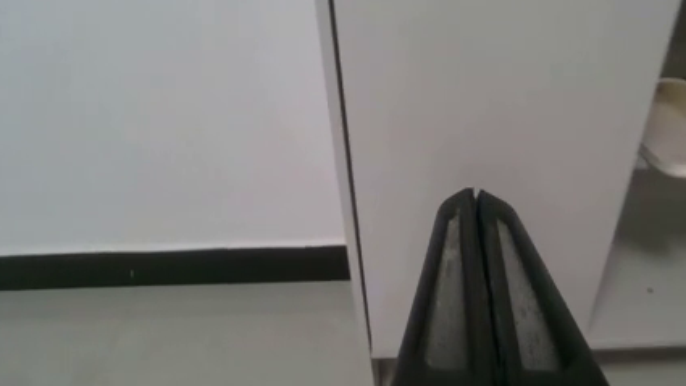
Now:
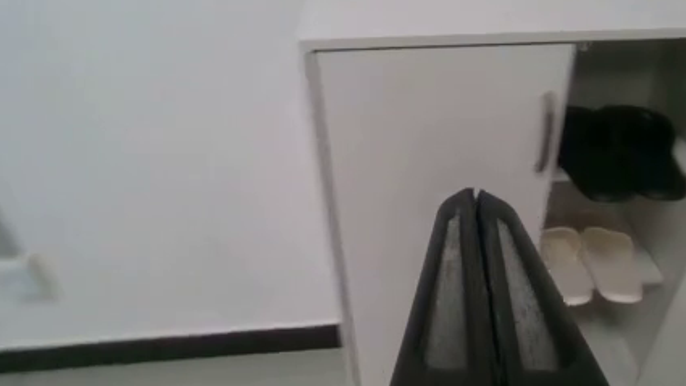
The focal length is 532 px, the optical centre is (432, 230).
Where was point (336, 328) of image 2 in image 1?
[343, 255]
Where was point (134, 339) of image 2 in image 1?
[86, 255]
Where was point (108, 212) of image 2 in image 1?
[36, 55]
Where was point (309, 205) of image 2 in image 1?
[307, 57]
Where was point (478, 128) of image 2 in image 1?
out of view
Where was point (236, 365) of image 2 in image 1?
[215, 297]
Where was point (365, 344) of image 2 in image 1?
[372, 212]
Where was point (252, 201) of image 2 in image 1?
[230, 46]
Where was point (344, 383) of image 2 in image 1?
[351, 324]
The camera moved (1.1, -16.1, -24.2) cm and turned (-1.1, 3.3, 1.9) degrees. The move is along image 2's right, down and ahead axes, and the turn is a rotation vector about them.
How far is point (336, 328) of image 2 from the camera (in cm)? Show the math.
Match in image 1: (343, 255)
Lens distortion: small
Corrected for the turn = (343, 255) rotated by (1.1, -3.3, -1.9) degrees = (312, 248)
Parallax in y = 248 − 328 = -80 px
Pixels from centre = 248 − 230 = 18 px
Depth = (focal length × move down − pixels from centre × move ahead) ÷ parallax = (532 × (-16.1) − 18 × (-24.2)) ÷ (-80) = (-8565.2 − (-435.6)) ÷ (-80) = -8129.6 ÷ (-80) = 101.6 cm
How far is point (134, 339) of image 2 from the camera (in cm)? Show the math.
Match in image 1: (86, 255)
Lens distortion: small
Corrected for the turn = (86, 255) rotated by (1.1, -3.3, -1.9) degrees = (42, 258)
Parallax in x = 42 − 134 = -92 px
Pixels from centre = 42 − 432 = -390 px
Depth = (focal length × move right − pixels from centre × move ahead) ÷ parallax = (532 × 1.1 − (-390) × (-24.2)) ÷ (-92) = (585.2 − 9438) ÷ (-92) = -8852.8 ÷ (-92) = 96.2 cm
